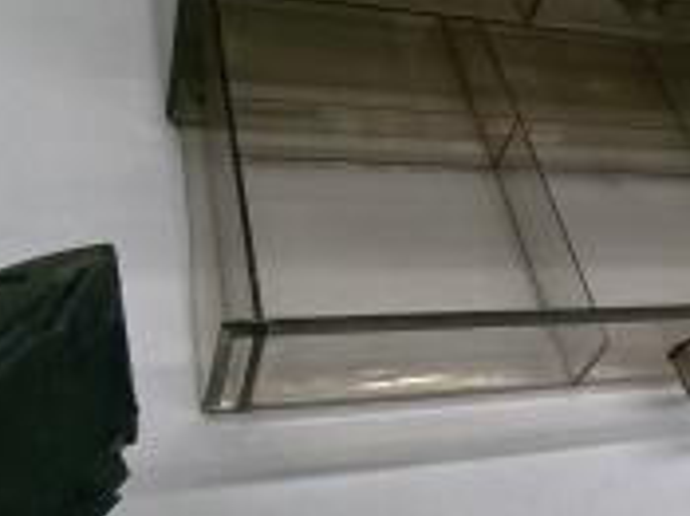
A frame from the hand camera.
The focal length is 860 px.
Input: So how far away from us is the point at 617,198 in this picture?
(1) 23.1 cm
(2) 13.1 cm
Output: (1)
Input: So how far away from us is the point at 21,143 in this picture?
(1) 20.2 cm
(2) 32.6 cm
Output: (1)
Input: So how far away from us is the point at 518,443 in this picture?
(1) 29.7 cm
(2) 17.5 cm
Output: (2)
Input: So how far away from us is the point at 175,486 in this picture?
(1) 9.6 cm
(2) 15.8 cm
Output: (2)
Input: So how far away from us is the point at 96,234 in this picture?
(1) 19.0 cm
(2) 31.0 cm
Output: (1)
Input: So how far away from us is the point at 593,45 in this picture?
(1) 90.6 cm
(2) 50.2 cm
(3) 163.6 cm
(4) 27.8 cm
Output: (4)
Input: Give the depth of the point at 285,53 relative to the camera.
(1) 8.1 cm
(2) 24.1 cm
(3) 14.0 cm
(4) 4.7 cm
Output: (2)
